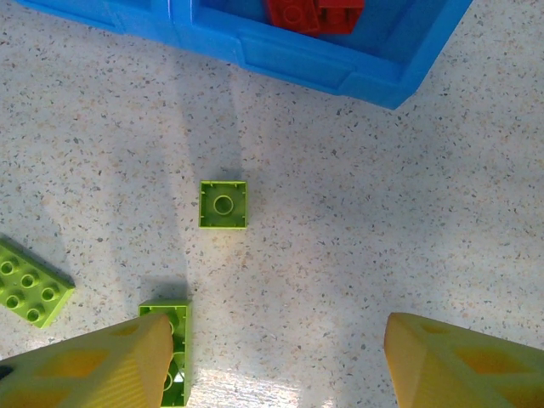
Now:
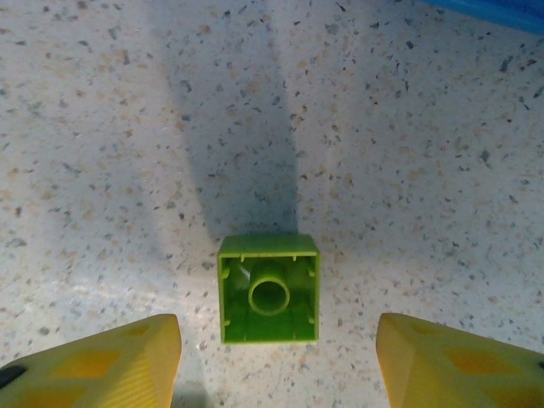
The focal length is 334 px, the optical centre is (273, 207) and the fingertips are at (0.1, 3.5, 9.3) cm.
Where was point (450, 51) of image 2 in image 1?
[312, 106]
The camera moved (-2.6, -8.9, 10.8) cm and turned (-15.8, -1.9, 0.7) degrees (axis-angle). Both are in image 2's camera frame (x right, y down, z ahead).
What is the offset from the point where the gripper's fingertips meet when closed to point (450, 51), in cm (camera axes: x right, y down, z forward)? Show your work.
Match in image 1: (312, 106)
Lens distortion: small
Corrected for the turn = (312, 106) rotated by (15.8, 1.9, -0.7) degrees = (327, -8)
Shift in x = 327 - 450 = -123 px
Pixels from centre = 327 - 273 = 54 px
Depth = (focal length × move right - pixels from centre × move ahead) / shift = (334 × (-2.6) - 54 × 10.8) / (-123) = (-868.4 - 583.2) / (-123) = -1451.6 / (-123) = 11.8 cm
Right of the camera = (x - centre x) × depth / focal length = (450 - 273) × 11.8 / 334 = 6.3 cm
Down from the camera = (y - centre y) × depth / focal length = (51 - 207) × 11.8 / 334 = -5.5 cm
From the fingertips = (right, down, depth) - fingertips = (6.3, -5.5, 11.8) - (0.1, 3.5, 9.3) = (6.2, -9.0, 2.5) cm
Is that point where the fingertips would close? no
